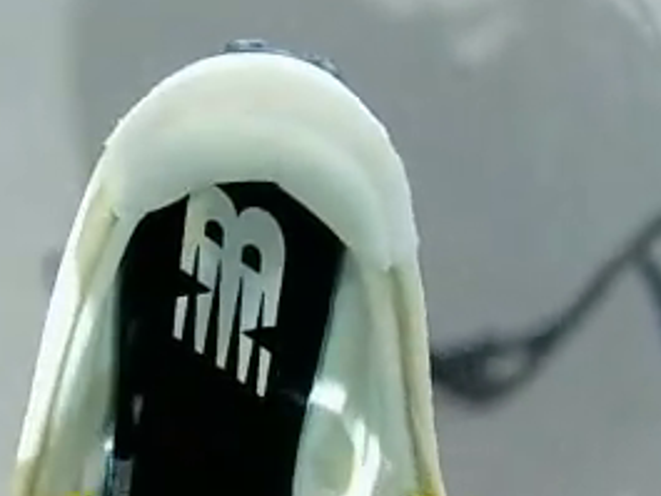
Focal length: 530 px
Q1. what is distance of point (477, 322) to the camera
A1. 20 cm

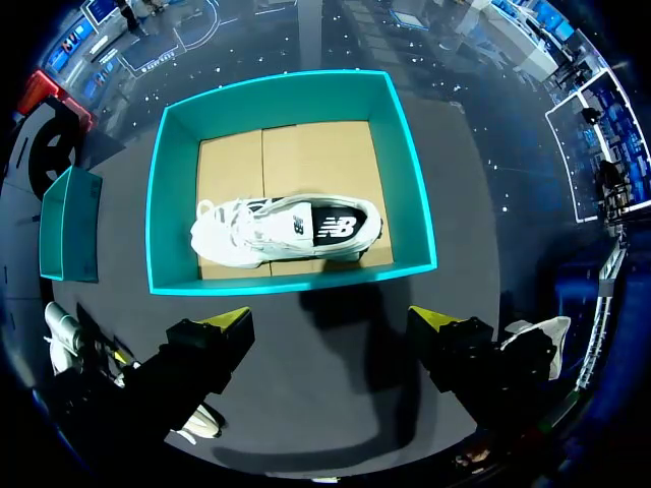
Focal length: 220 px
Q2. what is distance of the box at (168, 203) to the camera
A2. 27 cm

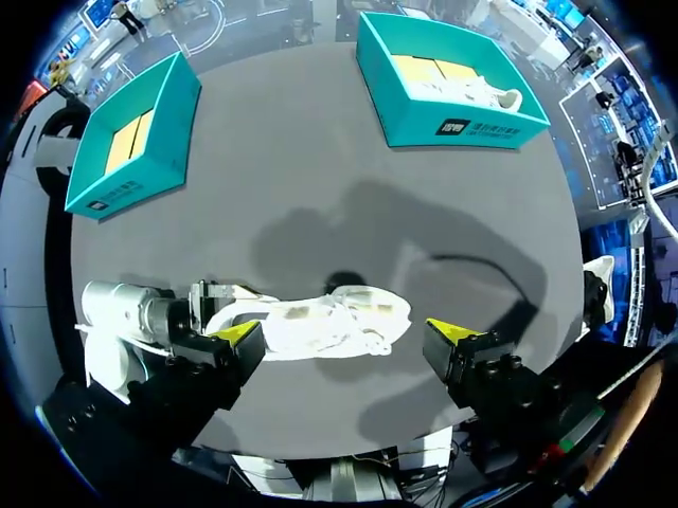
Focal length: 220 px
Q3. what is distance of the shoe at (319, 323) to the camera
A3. 27 cm

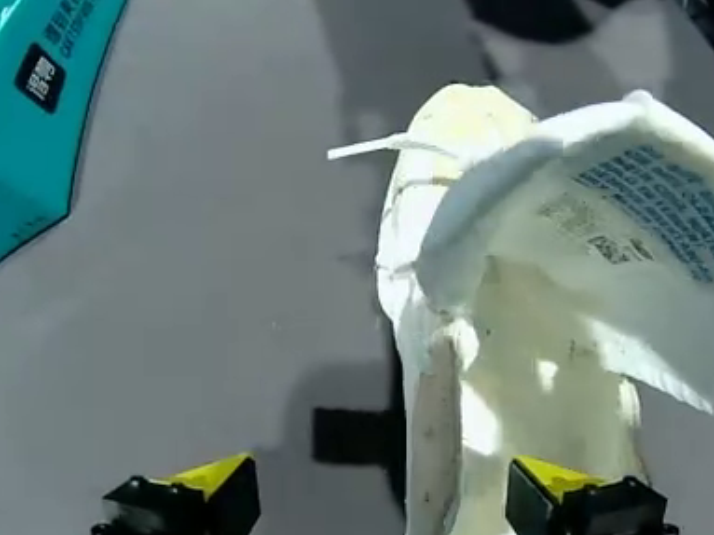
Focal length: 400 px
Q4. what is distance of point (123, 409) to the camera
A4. 21 cm

